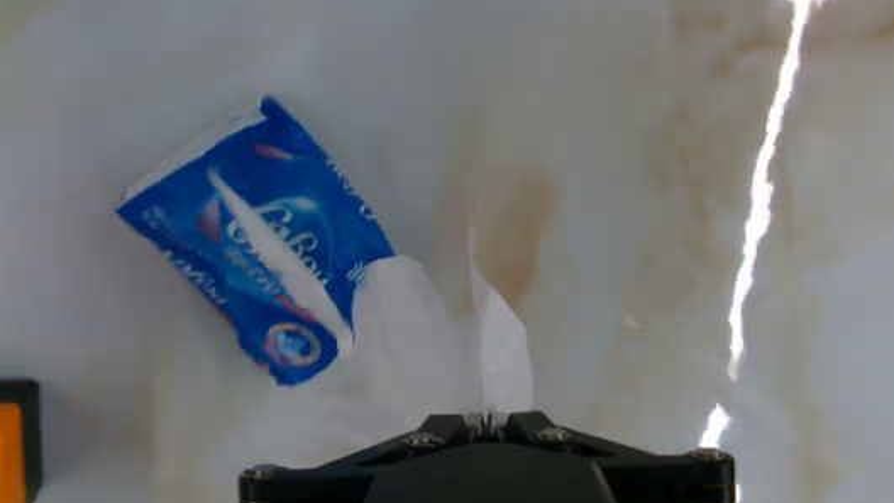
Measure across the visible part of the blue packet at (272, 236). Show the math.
Real size ≈ 10.4 cm
Endpoints: (207, 297), (341, 173)
Apparent size = √((341 − 207)² + (297 − 173)²) = 183 px
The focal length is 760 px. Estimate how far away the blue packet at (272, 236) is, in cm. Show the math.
Distance from the camera = focal length × real size / apparent size = 760 × 10.4 / 183 = 43.2 cm
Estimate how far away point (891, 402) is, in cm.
59.4
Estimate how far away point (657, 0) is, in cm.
46.3
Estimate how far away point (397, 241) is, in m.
0.468
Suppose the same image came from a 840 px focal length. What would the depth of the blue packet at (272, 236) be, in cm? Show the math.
Distance from the camera = focal length × real size / apparent size = 840 × 10.4 / 183 = 47.7 cm
